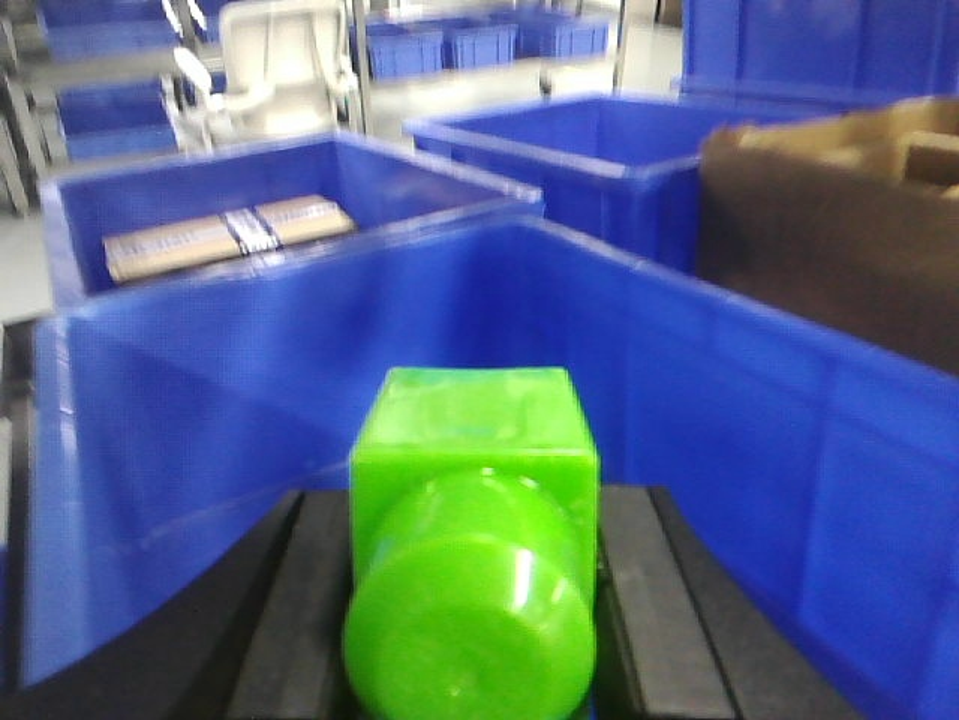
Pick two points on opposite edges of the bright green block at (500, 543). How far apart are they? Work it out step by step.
Real size ≈ 3.1 cm
Opposite edges: (351, 543), (597, 543)
Size in pixels = 597 − 351 = 246 px
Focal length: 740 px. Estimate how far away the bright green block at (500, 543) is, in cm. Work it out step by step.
Distance from the camera = focal length × real size ÷ size in pixels = 740 × 3.1 ÷ 246 = 9.3 cm
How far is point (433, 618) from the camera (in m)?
0.08
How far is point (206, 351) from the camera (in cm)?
47.0
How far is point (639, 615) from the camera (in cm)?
8.2
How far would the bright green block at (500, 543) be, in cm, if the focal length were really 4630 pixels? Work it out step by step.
Distance from the camera = focal length × real size ÷ size in pixels = 4630 × 3.1 ÷ 246 = 58.3 cm
